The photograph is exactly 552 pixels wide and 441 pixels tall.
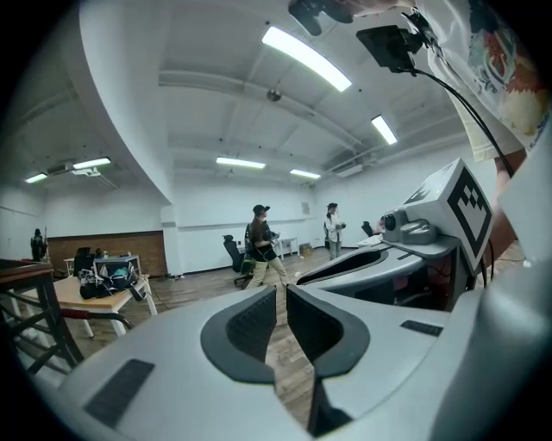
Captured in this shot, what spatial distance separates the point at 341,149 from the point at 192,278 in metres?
6.052

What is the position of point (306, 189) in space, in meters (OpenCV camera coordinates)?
(1.271, -1.504, 6.178)

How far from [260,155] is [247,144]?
0.490 m

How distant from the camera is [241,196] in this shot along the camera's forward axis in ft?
14.952

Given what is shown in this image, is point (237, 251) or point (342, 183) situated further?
point (342, 183)

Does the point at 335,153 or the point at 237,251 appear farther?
the point at 335,153

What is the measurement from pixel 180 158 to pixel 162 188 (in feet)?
4.404

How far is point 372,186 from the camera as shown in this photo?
396.1 cm

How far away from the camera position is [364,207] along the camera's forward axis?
4286 millimetres

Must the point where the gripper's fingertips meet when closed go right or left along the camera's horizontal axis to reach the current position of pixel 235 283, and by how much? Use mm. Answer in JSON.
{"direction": "left", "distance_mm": 1023}

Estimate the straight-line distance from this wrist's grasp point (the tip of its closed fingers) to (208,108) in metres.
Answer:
3.246

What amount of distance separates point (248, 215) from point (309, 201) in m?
3.064

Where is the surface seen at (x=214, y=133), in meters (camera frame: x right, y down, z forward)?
(-1.597, -2.118, 2.648)

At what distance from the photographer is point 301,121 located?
243.3 cm

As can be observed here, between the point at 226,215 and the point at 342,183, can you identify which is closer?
the point at 226,215

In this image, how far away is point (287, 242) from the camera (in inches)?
209.11

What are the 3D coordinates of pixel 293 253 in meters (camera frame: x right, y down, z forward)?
(0.563, 1.379, 5.408)

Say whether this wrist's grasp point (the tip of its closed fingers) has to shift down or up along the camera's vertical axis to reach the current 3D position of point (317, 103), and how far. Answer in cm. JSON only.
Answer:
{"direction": "up", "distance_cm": 252.8}

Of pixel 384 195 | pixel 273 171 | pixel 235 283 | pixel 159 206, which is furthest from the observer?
pixel 273 171

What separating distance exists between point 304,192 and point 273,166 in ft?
7.057

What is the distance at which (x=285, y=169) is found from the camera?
4.767 meters

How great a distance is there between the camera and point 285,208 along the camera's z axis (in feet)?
17.909

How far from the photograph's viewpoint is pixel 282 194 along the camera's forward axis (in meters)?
5.448

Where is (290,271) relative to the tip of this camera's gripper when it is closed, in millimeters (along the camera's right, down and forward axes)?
(253, 1282, 3199)

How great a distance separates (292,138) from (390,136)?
2.413 metres

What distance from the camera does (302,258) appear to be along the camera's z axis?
4.590 meters

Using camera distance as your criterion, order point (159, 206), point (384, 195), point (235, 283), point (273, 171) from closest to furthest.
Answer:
point (235, 283)
point (159, 206)
point (384, 195)
point (273, 171)
